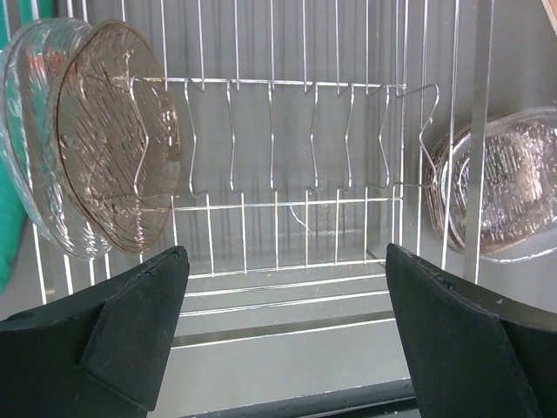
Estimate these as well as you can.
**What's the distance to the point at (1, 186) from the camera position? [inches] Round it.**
10 in

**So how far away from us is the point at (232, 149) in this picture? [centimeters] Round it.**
32 cm

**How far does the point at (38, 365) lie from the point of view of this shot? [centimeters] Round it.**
6 cm

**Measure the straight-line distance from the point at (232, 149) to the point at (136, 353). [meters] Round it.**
0.24 m

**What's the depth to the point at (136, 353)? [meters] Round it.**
0.10 m

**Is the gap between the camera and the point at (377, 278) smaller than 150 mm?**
No

